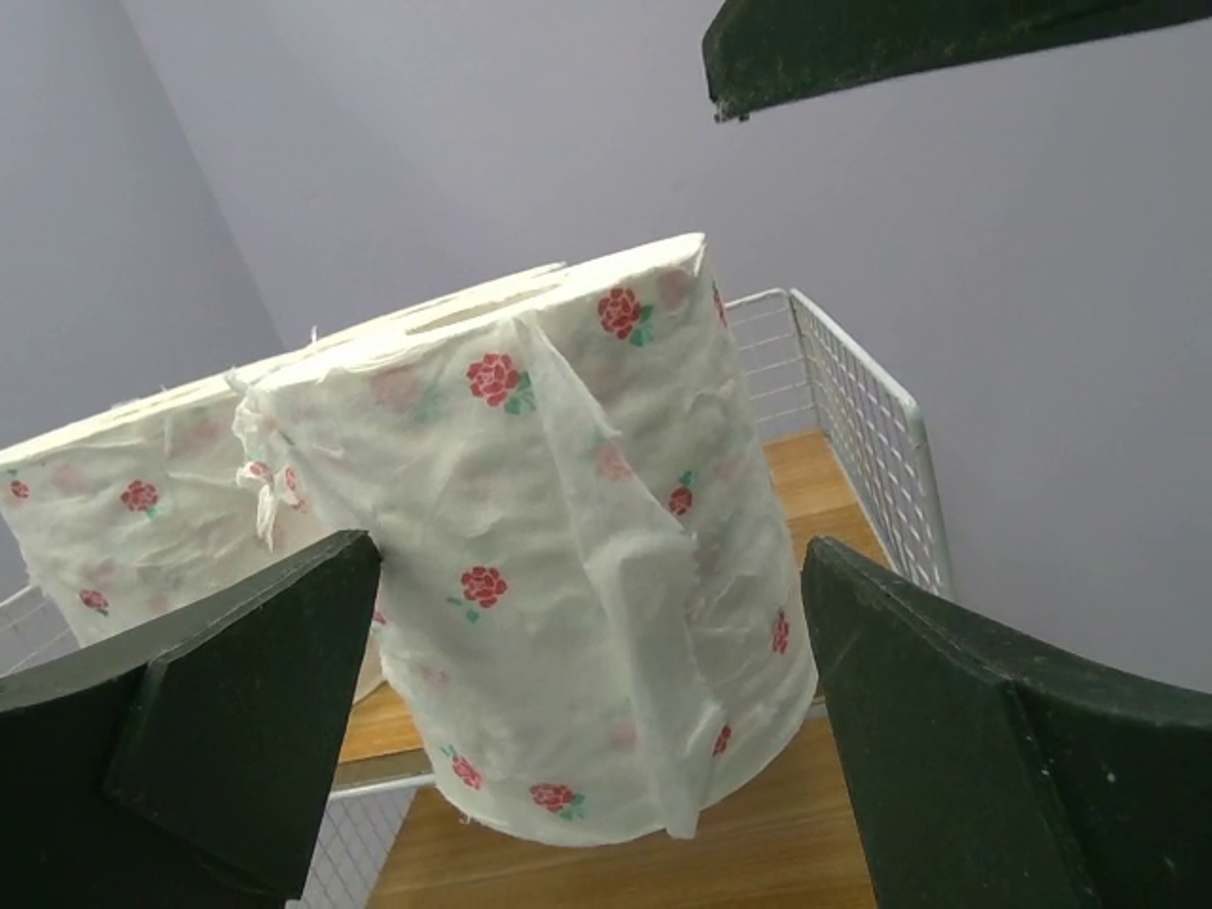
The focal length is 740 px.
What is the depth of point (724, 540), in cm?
15.1
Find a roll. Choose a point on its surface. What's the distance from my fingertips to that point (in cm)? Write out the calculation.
Where the fingertips would meet: at (579, 557), depth ≈ 14.9 cm
Roll: at (595, 648), depth ≈ 14.5 cm
Forward = object depth - fingertip depth = 14.5 - 14.9 = -0.4 cm
Right of the fingertips ≈ 0.3 cm
Down from the fingertips ≈ 1.7 cm
Distance = √(forward² + right² + down²) = √((-0.4)² + 0.3² + 1.7²) = 1.8 cm
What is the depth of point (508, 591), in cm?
14.2
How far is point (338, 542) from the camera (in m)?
0.138
